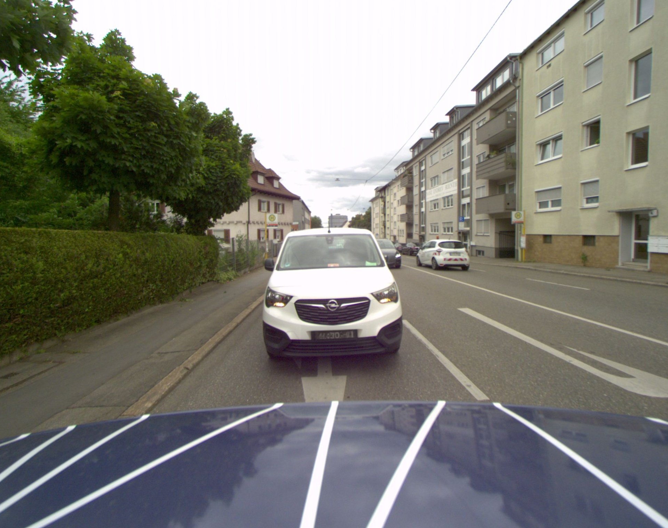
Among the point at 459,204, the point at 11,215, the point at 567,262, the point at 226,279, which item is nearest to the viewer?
the point at 11,215

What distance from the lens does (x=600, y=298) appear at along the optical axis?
28.1ft

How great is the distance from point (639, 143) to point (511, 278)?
29.4 feet

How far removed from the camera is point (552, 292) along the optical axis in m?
9.56

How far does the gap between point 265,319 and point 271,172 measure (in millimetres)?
32417

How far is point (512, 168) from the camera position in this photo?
2068 cm

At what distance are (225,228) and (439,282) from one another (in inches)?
911

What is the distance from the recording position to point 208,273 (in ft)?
33.1

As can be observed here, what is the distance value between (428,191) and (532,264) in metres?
22.2

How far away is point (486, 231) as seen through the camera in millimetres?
25530

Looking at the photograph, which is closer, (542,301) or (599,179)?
(542,301)

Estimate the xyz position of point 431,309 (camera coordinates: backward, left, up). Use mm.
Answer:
(-7485, -2297, -1040)

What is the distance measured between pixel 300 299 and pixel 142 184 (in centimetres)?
417

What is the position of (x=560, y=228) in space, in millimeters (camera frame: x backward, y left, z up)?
(-17274, -12509, 1995)

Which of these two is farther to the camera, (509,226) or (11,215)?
(509,226)

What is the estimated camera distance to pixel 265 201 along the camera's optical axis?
1243 inches

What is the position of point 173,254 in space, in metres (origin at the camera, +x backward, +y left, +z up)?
(-7.57, 3.84, 0.24)

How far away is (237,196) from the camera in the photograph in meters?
10.2

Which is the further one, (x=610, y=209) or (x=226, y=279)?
(x=610, y=209)

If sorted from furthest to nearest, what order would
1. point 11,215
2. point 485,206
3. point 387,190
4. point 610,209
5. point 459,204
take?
point 387,190 > point 459,204 > point 485,206 > point 610,209 > point 11,215

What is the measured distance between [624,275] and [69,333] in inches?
699

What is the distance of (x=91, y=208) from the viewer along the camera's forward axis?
11.4 m

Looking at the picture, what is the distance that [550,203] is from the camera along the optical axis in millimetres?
18183
